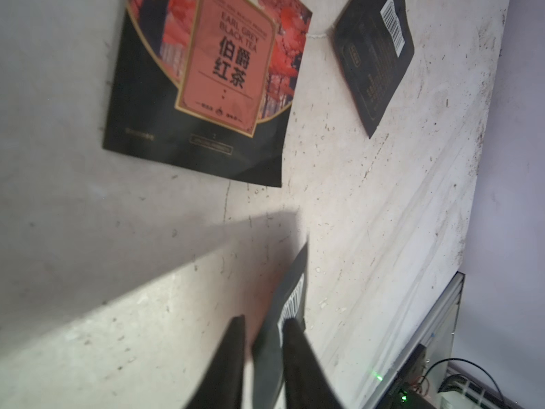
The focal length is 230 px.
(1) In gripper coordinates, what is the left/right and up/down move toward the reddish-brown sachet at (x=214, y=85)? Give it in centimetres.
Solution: Go 2.2 centimetres left and 8.4 centimetres up.
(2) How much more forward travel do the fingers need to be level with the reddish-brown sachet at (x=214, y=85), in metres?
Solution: About 0.046 metres.
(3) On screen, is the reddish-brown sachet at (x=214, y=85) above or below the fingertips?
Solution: The reddish-brown sachet at (x=214, y=85) appears above the fingertips in the picture.
